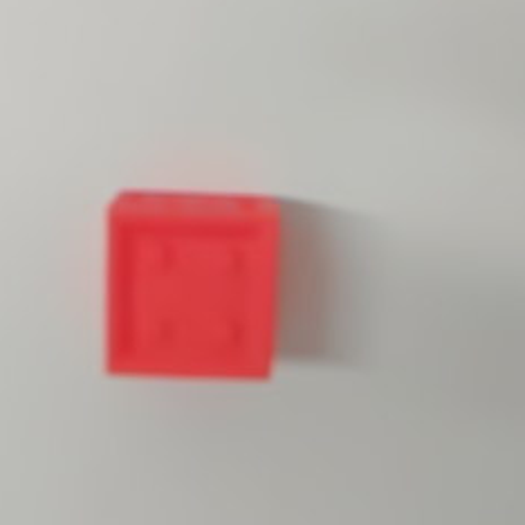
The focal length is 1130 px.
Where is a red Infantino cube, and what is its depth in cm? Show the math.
Location: (194, 256)
Edges: (109, 282), (275, 288)
Size in the image = √((275 - 109)² + (288 - 282)²) = 166 px
Actual size ≈ 5.2 cm
Depth = focal length · actual size / size in the image = 1130 · 5.2 / 166 = 35.4 cm
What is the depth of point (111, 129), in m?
0.39
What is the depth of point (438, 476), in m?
0.43
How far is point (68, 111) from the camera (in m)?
0.39
